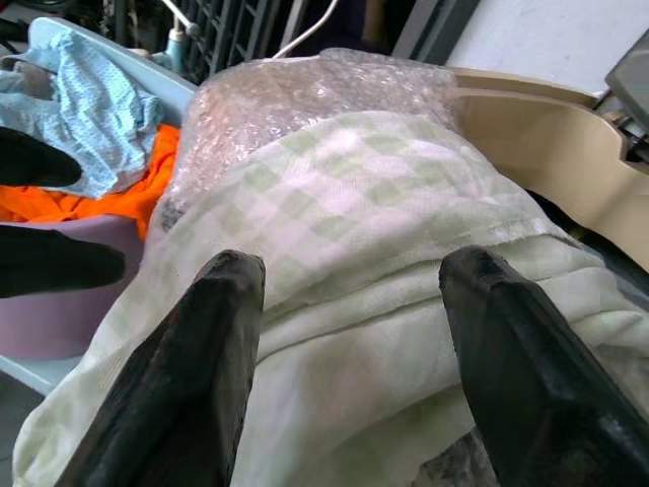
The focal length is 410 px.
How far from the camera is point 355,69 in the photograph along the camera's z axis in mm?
240

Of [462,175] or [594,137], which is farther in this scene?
[594,137]

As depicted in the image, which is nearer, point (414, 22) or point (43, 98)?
point (43, 98)

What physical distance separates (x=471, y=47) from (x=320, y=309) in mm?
746

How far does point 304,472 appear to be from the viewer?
10.6cm

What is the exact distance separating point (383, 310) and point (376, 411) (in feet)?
0.09

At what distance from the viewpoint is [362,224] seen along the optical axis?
0.423ft

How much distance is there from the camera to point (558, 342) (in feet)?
0.21

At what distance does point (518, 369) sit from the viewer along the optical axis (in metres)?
0.07

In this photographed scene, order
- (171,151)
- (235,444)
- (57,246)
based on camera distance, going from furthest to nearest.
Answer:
(171,151) → (57,246) → (235,444)

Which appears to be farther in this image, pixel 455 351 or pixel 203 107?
pixel 203 107

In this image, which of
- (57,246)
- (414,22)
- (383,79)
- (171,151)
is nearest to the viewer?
(57,246)

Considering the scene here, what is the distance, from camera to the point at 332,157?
166 millimetres

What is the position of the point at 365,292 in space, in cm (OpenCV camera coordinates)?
(1.2, 1.6, 12.0)

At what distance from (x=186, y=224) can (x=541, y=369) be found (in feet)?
0.54

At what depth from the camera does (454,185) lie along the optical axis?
0.518ft

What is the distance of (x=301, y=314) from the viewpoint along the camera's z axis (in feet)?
0.40

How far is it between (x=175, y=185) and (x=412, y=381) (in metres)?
0.19

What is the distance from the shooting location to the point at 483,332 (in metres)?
0.08

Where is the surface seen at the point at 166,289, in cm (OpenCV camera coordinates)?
(-7.5, 2.4, 19.3)

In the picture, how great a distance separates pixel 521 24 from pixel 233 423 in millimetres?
759

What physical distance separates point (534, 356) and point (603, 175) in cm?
42.8

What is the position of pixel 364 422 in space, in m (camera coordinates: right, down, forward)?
(0.010, 0.048, 0.106)
